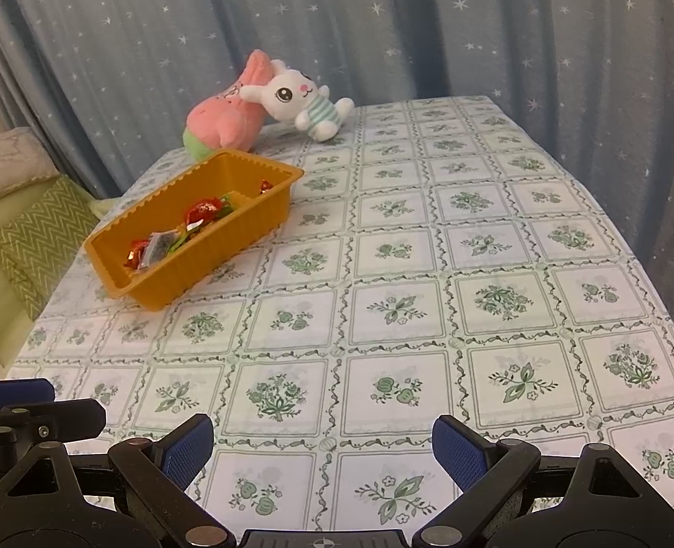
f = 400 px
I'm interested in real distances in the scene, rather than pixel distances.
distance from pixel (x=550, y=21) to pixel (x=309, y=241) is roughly 30.0 inches
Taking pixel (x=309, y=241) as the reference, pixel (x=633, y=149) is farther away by 9.5 inches.
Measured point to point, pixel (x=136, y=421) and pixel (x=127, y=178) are 53.2 inches apart.
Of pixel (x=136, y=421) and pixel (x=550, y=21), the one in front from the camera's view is pixel (x=136, y=421).
